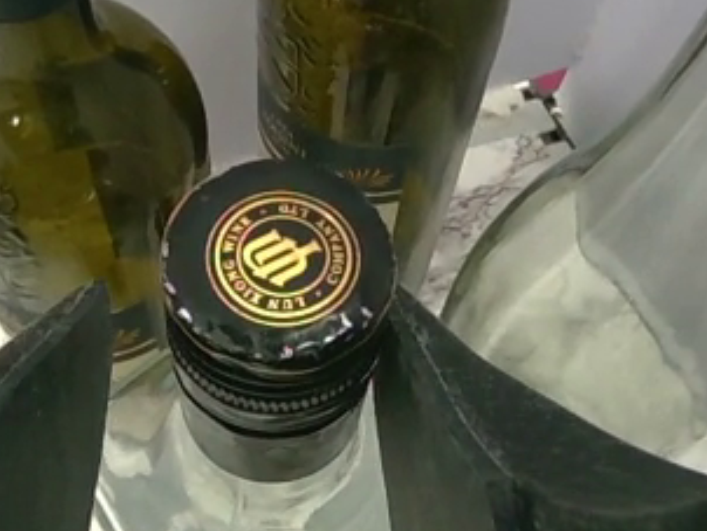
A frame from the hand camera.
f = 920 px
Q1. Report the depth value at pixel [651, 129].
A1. about 198 millimetres

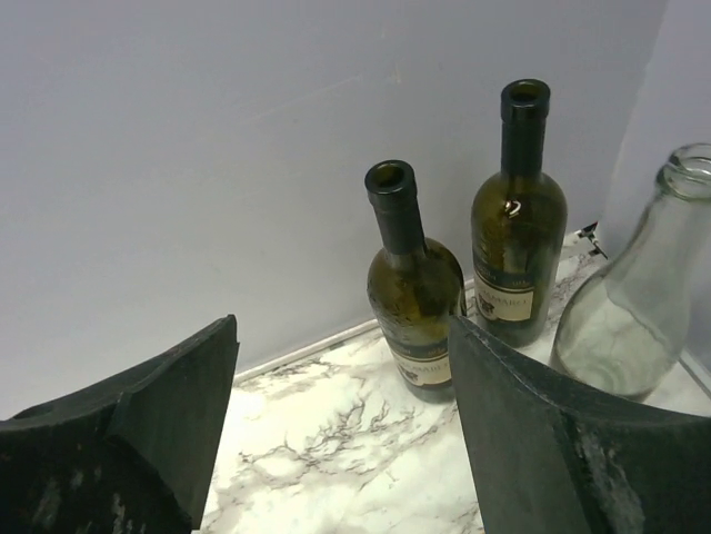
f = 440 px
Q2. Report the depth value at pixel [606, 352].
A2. about 310 millimetres

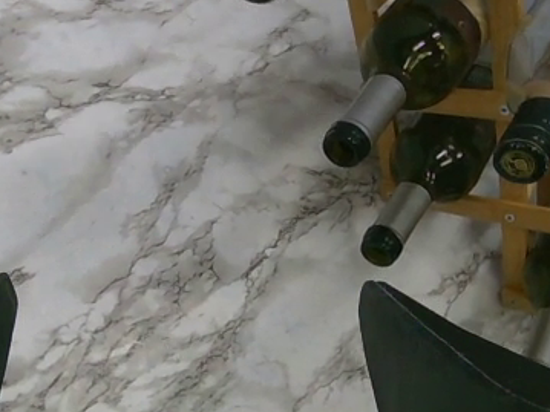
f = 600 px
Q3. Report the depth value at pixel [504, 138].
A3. about 347 millimetres

